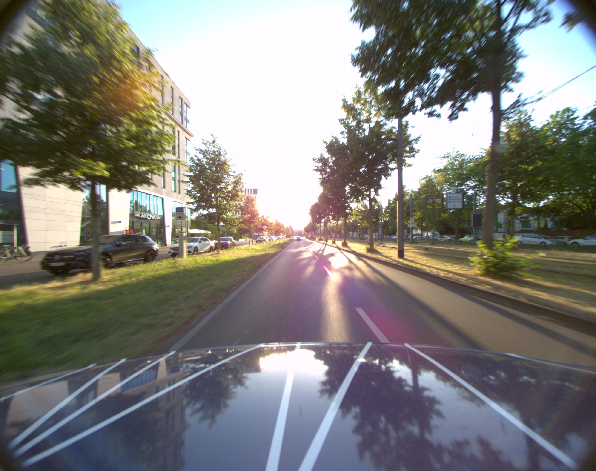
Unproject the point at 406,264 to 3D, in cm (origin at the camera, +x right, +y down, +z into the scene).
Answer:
(518, 127, 1010)

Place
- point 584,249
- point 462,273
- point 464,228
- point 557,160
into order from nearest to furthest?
point 462,273
point 584,249
point 557,160
point 464,228

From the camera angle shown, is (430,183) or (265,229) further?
(265,229)

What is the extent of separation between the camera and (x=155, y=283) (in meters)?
6.91

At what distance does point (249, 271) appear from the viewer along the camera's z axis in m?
9.05

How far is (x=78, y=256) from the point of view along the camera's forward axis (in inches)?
315

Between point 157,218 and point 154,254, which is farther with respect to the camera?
point 157,218

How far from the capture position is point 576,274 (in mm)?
7369

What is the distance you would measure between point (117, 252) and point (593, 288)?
1667 centimetres

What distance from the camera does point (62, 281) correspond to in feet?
25.1

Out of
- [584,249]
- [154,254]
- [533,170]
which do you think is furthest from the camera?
[584,249]

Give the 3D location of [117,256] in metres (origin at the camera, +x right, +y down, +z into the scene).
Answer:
(-8.12, 0.84, 9.37)

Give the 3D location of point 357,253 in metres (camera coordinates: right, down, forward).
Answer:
(4.45, 1.15, 15.89)

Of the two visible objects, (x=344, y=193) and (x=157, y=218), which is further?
(x=157, y=218)

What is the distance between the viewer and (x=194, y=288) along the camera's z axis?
20.6ft

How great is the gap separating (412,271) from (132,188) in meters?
11.1

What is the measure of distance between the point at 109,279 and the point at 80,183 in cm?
326

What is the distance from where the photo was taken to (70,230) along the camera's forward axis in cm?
1761

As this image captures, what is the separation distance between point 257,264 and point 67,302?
23.2 feet

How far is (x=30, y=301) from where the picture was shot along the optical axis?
4872mm

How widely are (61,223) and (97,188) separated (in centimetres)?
1582

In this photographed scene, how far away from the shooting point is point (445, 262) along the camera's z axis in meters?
10.8

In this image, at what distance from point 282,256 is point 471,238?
125ft
